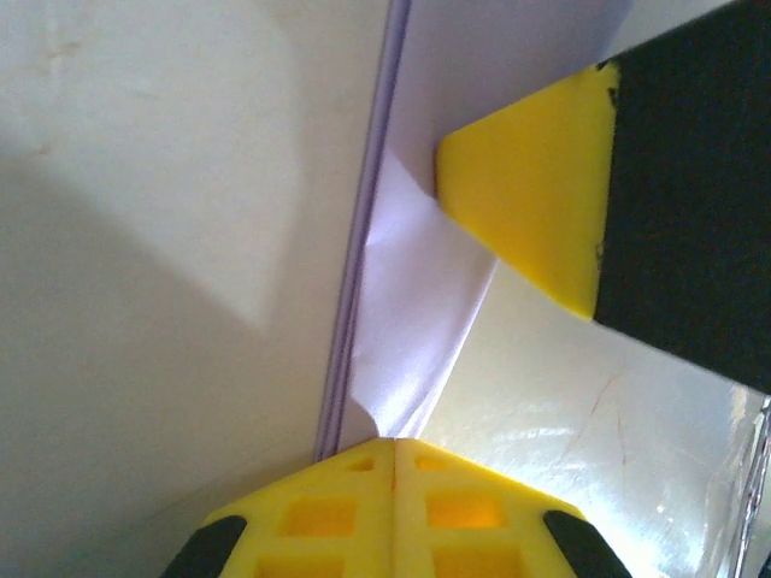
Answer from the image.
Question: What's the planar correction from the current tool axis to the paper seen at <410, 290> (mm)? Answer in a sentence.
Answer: The in-plane displacement from the gripper axis to the paper seen at <410, 290> amounts to 3 millimeters right and 31 millimeters up.

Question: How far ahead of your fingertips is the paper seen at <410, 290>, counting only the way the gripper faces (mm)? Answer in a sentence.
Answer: Projected onto the approach axis, the distance from the fingertips to the paper seen at <410, 290> comes to 16 millimeters.

